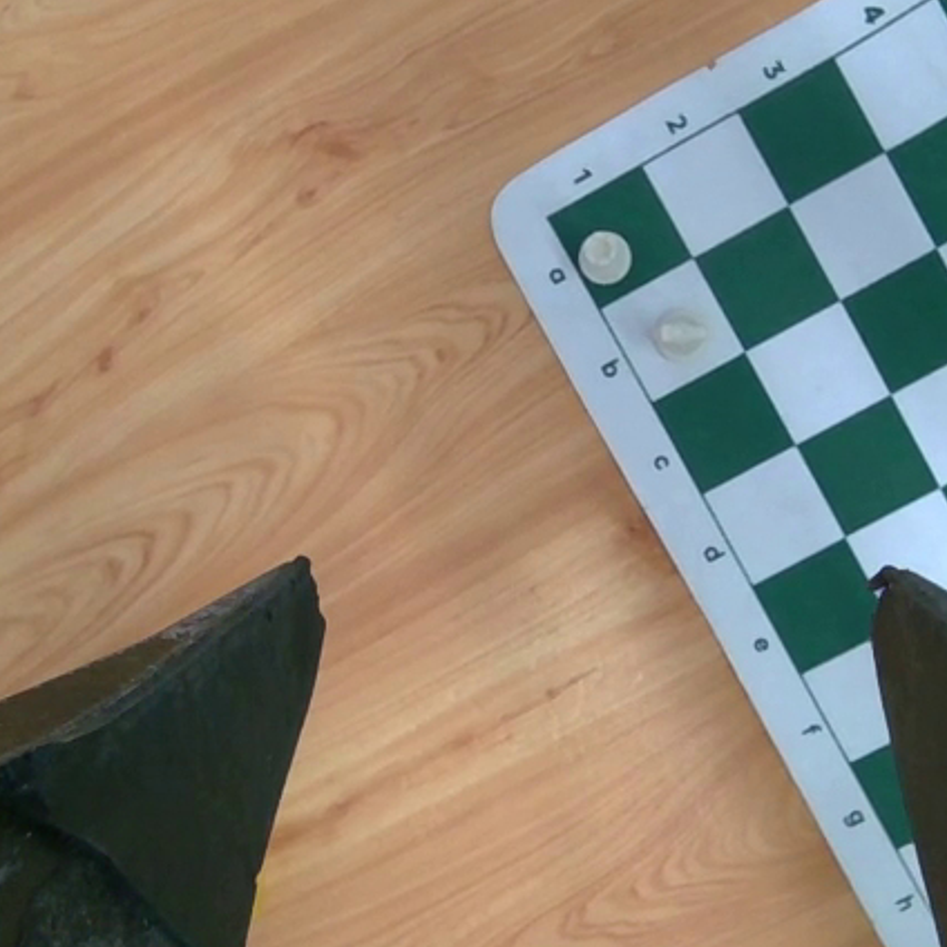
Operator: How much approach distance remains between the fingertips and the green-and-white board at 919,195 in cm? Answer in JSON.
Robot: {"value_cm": 20.0}
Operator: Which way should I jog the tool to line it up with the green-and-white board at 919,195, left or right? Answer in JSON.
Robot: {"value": "right"}
